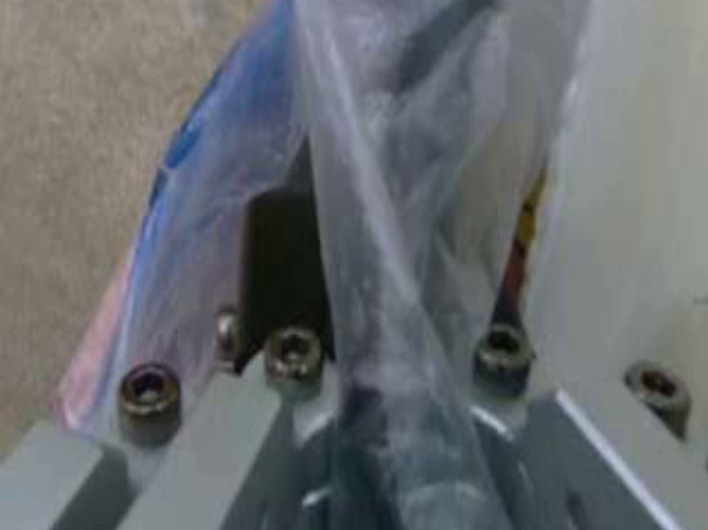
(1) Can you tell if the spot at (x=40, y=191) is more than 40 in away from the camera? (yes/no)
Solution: no
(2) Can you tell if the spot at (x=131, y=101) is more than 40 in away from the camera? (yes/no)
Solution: no
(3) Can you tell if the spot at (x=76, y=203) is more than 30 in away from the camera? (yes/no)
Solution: no
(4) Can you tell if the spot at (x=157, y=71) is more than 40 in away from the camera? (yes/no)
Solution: no
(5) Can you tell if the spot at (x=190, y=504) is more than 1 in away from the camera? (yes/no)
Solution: yes
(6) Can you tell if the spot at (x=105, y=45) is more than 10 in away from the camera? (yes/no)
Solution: yes
